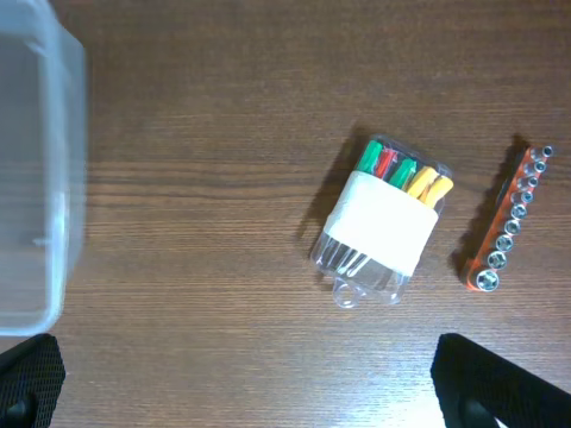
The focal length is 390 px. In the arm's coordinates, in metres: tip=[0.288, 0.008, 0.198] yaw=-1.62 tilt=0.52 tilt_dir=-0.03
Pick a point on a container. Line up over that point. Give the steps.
Container: pixel (389, 207)
Where the gripper would land: (245, 282)
Offset right in the picture ~ 0.102 m
Offset up in the picture ~ 0.057 m
Picture right, in the arm's axes = (cos(yaw), sin(yaw)) = (cos(-1.62), sin(-1.62)) = (-0.049, -0.999)
Picture up, in the arm's axes = (-sin(yaw), cos(yaw)) = (0.999, -0.049)
Move = offset right * picture right + offset up * picture up = 0.102 * (-0.049, -0.999) + 0.057 * (0.999, -0.049) = (0.052, -0.105) m
Target = tip + move = (0.288, 0.008) + (0.052, -0.105) = (0.340, -0.097) m
Distance to move = sqrt(0.052**2 + (-0.105)**2) = 0.117 m
Lined up already (within 0.02 m)? 0.117 >= 0.02, so no
